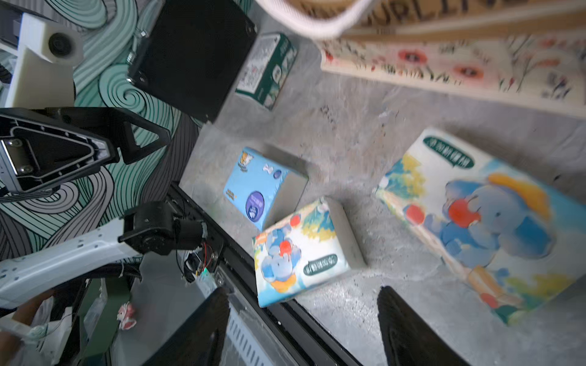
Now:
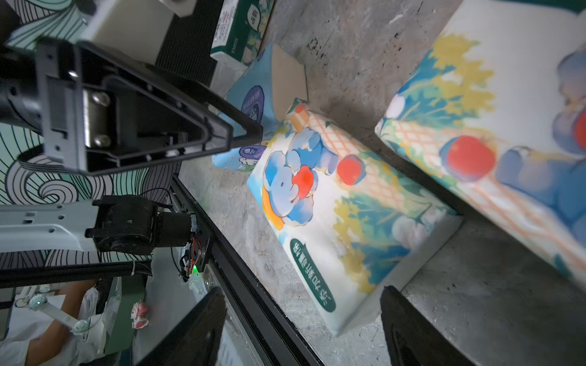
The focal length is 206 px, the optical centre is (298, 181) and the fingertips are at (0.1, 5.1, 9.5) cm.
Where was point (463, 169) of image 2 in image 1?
[412, 219]
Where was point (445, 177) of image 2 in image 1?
[405, 221]
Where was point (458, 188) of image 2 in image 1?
[410, 227]
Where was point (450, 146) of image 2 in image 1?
[407, 208]
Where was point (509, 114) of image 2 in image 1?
[430, 199]
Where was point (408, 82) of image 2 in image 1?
[390, 171]
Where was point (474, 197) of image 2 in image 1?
[416, 232]
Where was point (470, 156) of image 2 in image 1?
[415, 214]
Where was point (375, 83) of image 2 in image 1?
[368, 151]
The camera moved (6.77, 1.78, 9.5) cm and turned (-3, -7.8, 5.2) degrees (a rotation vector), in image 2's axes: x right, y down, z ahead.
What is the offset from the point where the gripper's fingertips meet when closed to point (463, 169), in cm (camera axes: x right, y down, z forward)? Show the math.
Match in image 1: (412, 219)
Lens distortion: small, but non-square pixels can throw off triangulation
Depth ≈ 8.6 cm
Right of the camera = (x − centre x) × depth ÷ focal length = (463 − 298) × 8.6 ÷ 206 = 6.9 cm
Down from the camera = (y − centre y) × depth ÷ focal length = (169 − 181) × 8.6 ÷ 206 = -0.5 cm
From the fingertips = (right, down, depth) − fingertips = (6.9, -0.5, 8.6) − (0.1, 5.1, 9.5) = (6.8, -5.6, -0.9) cm
Between the fingers? no
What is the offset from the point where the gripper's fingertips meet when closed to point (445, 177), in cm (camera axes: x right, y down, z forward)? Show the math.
Match in image 1: (405, 221)
Lens distortion: small, but non-square pixels can throw off triangulation
Depth ≈ 9.1 cm
Right of the camera = (x − centre x) × depth ÷ focal length = (445 − 298) × 9.1 ÷ 206 = 6.5 cm
Down from the camera = (y − centre y) × depth ÷ focal length = (177 − 181) × 9.1 ÷ 206 = -0.2 cm
From the fingertips = (right, down, depth) − fingertips = (6.5, -0.2, 9.1) − (0.1, 5.1, 9.5) = (6.4, -5.3, -0.4) cm
Between the fingers? no
